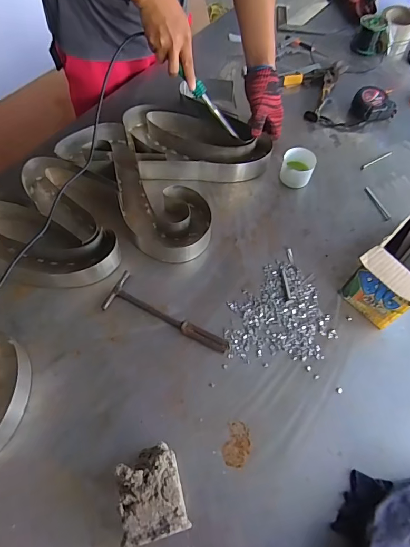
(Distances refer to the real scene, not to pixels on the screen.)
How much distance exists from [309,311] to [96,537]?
46.4 centimetres

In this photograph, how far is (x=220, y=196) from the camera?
0.809 meters

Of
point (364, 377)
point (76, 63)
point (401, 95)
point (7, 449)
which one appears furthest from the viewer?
point (401, 95)

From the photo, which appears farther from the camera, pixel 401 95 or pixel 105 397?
pixel 401 95

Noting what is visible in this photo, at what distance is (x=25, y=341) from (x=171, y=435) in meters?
0.287

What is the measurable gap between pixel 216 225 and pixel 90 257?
0.254m

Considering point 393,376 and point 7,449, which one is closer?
point 7,449

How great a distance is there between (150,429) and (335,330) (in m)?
0.346

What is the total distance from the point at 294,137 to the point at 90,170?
1.624 ft

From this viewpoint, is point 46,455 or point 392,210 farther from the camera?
point 392,210

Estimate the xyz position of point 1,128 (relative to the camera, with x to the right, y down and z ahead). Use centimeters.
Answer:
(-85.5, -61.1, 161.4)

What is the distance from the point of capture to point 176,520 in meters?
0.469

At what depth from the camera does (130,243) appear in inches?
28.21

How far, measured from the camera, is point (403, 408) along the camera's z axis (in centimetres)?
60.8

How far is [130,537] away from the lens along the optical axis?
459mm

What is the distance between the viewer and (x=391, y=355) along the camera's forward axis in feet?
2.137

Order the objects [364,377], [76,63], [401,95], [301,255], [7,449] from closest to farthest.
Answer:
[7,449], [364,377], [301,255], [76,63], [401,95]

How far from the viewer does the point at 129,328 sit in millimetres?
644

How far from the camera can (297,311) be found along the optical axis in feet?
2.222

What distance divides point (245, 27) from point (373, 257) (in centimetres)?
57.1

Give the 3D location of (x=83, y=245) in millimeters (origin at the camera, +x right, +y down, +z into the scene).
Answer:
(-218, -51, 688)

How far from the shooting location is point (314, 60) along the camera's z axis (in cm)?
105.7

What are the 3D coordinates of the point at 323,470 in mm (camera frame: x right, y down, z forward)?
(172, 287, 557)
